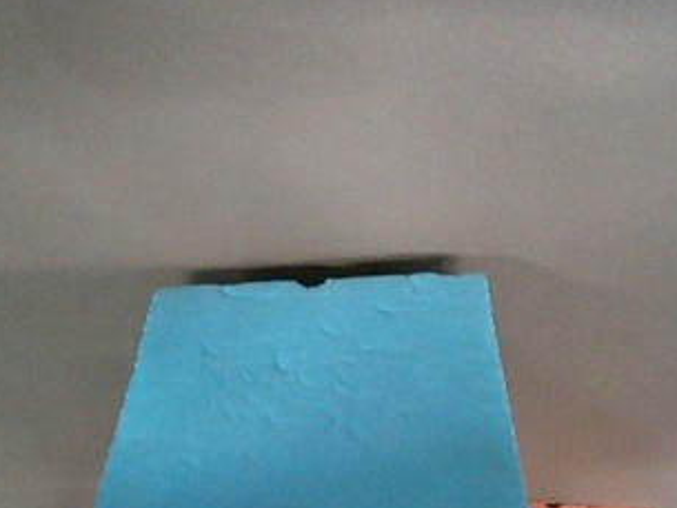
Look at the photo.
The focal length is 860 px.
[INFO] range to the light blue cube at <314, 486> (cm): 12.5
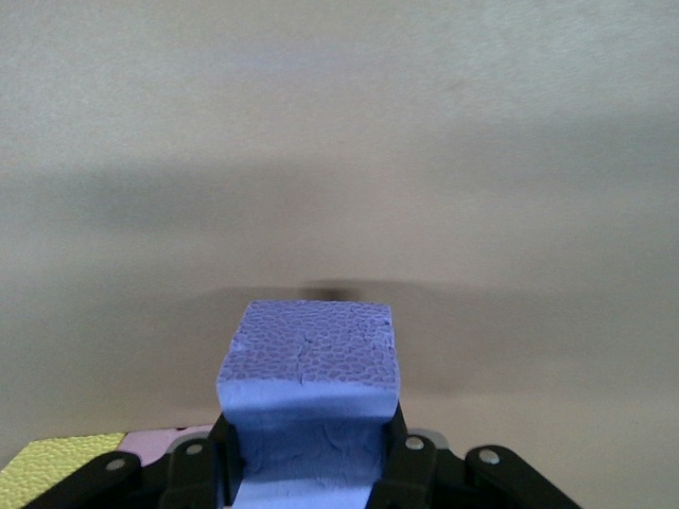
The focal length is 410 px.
[INFO] range to the point at <363, 392> (cm): 12.6
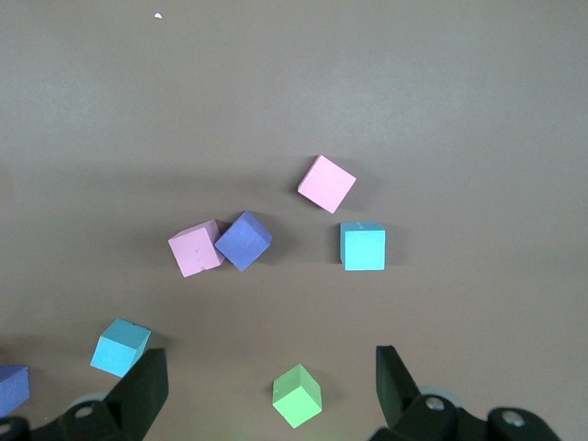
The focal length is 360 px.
[INFO] range to the lime-green cube at <296, 396> (cm): 57.6
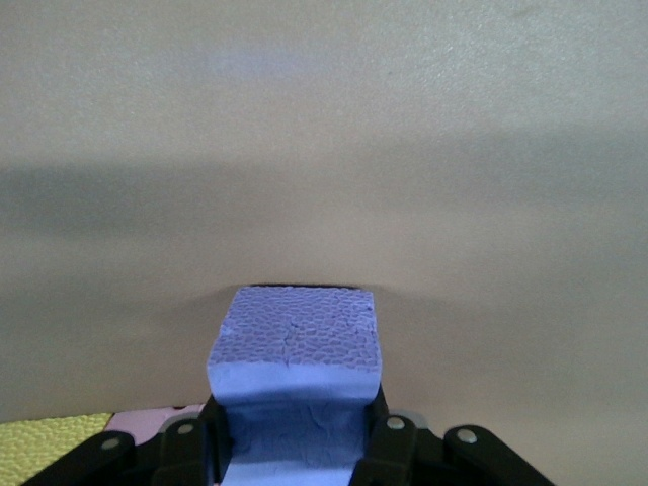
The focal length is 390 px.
[INFO] range to the purple cube at <297, 338> (cm): 13.4
